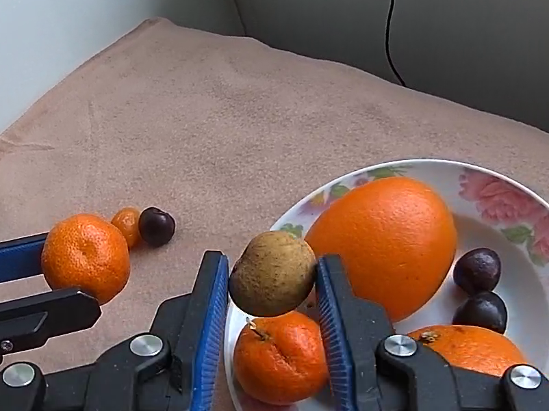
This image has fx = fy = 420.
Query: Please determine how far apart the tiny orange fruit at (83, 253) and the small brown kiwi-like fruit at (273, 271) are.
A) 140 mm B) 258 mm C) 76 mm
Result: C
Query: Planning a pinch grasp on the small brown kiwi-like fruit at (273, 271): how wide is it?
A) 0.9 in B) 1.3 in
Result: A
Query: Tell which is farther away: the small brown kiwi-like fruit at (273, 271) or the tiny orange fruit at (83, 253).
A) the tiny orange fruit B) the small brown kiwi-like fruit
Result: A
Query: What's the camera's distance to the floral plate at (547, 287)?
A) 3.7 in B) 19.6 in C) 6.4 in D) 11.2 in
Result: C
